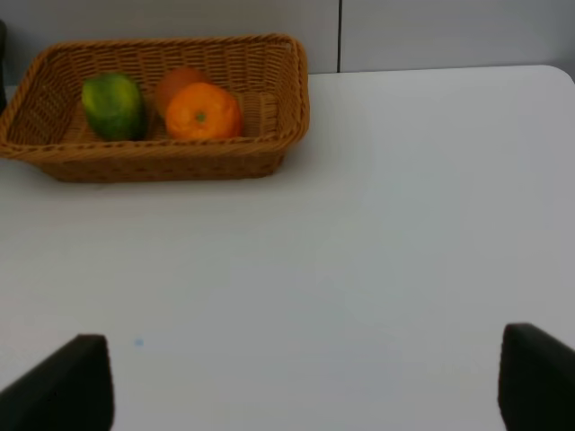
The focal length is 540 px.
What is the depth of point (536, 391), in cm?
10.3
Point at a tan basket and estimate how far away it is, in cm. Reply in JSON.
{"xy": [47, 134], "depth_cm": 57.4}
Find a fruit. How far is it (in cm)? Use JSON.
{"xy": [112, 101], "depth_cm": 53.9}
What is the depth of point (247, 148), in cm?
48.9
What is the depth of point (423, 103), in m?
0.63
